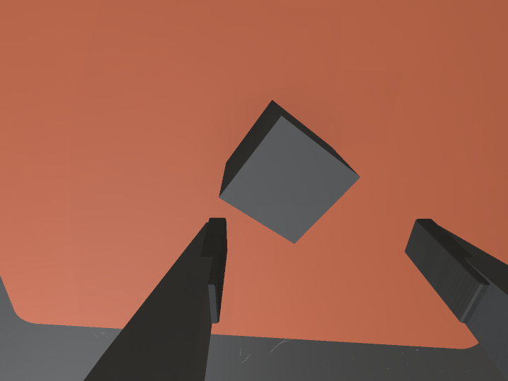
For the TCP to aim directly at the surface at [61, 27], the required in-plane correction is six inches left and three inches up.
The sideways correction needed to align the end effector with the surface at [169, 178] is four inches left.
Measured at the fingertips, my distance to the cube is two inches.
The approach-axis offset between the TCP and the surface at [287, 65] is four inches.
